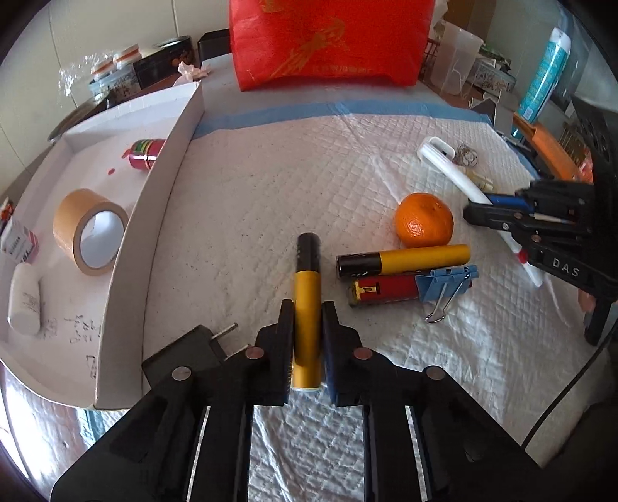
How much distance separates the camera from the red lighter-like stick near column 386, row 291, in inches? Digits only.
4.6
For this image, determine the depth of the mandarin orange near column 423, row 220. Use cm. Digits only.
12.8
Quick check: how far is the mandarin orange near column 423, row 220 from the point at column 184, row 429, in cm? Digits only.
15.0
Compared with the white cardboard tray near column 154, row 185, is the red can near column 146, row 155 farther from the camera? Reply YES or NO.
YES.
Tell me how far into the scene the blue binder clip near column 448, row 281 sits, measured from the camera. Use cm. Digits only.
10.7
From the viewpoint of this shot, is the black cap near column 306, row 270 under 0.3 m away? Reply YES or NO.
YES.
